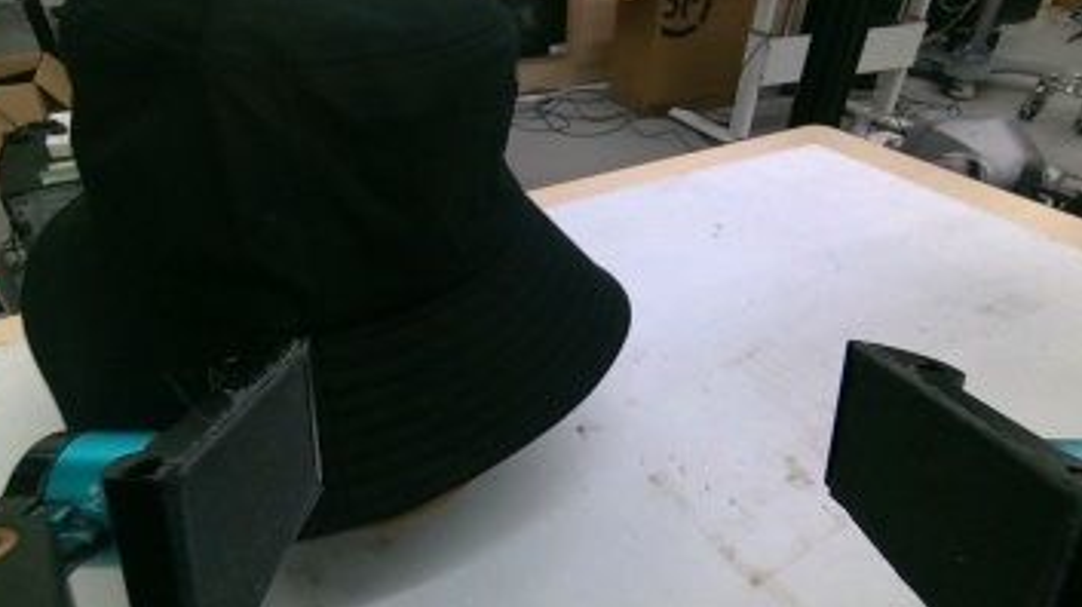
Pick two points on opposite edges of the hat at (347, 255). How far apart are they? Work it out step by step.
Actual size ≈ 22.4 cm
Edges: (32, 255), (583, 255)
Apparent size = 583 - 32 = 551 px
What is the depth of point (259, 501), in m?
0.08
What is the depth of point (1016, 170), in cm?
175.9
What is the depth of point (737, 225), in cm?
57.5
